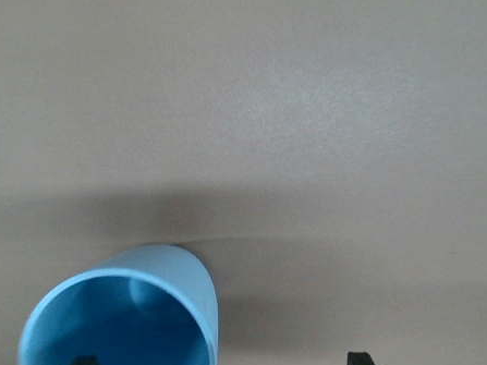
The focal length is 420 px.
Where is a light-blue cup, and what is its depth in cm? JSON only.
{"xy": [141, 311], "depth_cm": 26.6}
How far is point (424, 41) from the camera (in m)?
0.243
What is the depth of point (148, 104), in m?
0.250
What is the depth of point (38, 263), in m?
0.263
